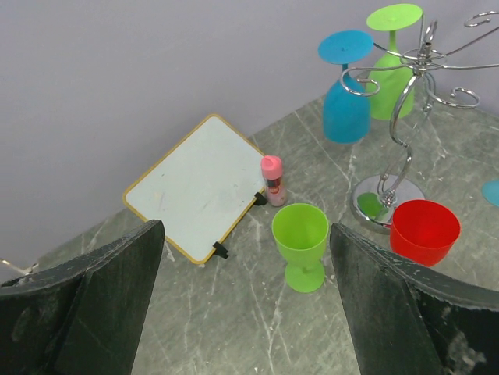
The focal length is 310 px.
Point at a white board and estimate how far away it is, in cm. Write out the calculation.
Pixel: (199, 189)
Endpoints: (166, 155), (239, 218)
Apparent size = √((239 - 166)² + (218 - 155)²) = 96 px
True size ≈ 20.7 cm
Distance = focal length × true size / apparent size = 310 × 20.7 / 96 = 66.8 cm
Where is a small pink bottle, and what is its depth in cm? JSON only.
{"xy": [276, 193], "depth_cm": 65.3}
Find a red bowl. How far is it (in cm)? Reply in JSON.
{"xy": [425, 230], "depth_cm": 47.0}
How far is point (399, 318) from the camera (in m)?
0.080
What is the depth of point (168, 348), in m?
0.533
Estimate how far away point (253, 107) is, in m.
0.814
